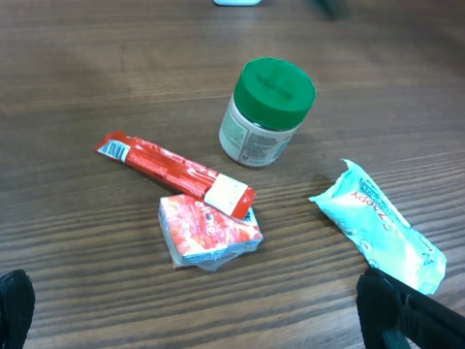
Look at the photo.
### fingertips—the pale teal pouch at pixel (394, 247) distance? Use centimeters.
24.8

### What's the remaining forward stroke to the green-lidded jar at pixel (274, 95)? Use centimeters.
18.7

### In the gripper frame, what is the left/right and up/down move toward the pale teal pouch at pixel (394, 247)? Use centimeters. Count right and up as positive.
[17.2, -10.3]

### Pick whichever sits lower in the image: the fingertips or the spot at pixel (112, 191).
the fingertips

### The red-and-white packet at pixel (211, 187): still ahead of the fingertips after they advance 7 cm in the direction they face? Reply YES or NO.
YES

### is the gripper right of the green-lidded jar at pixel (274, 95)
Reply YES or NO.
NO

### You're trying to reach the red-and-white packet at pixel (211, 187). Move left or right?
right

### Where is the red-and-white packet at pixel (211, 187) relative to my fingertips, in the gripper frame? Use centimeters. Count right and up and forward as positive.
[1.2, -4.7, 15.1]

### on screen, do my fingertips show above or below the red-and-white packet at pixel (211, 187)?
below

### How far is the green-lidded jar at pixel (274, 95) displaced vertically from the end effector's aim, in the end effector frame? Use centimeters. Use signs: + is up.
1.8

